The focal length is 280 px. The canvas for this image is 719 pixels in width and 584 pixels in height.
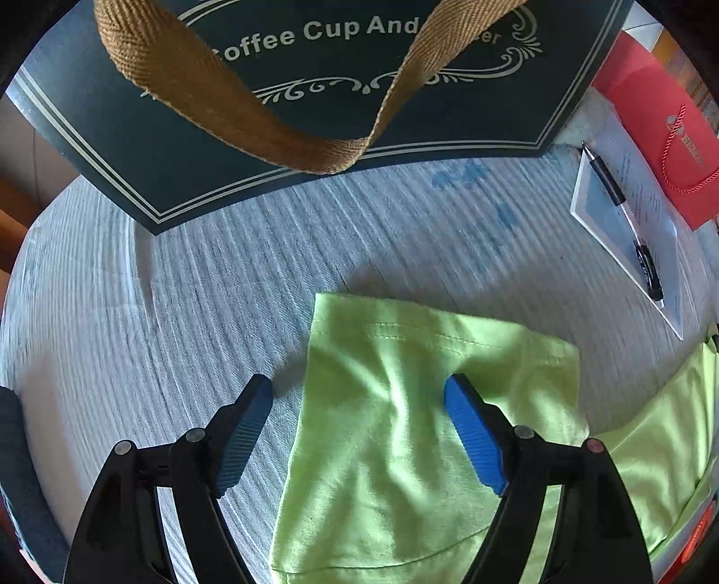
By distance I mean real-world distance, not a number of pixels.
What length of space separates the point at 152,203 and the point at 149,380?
0.324 ft

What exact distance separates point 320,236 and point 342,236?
11mm

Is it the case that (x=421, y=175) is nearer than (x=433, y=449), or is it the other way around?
(x=433, y=449)

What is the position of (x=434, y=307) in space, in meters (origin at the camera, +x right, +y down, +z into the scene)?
(0.037, 0.000, 0.128)

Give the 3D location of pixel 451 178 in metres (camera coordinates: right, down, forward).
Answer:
(0.057, -0.077, 0.147)

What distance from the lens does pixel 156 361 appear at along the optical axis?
0.403 ft

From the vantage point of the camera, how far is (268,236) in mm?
138

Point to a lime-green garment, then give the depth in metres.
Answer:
[405,431], 0.110 metres

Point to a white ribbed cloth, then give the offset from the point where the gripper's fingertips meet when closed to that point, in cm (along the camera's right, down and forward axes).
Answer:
(180, 315), offset (-9.5, -3.0, -0.2)

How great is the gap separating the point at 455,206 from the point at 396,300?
0.067 m

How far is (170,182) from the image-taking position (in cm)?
10.7

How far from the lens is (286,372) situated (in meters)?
0.122

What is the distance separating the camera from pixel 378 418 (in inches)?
4.48

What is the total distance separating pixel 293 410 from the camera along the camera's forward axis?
0.117 metres

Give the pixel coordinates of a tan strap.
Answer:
(202, 90)

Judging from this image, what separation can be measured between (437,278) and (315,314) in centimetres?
6.1

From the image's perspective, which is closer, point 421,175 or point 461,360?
point 461,360

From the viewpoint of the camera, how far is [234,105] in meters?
0.063

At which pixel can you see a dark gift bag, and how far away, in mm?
(315, 112), 98 mm

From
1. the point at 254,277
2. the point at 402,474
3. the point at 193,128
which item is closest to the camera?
the point at 193,128

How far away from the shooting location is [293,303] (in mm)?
130
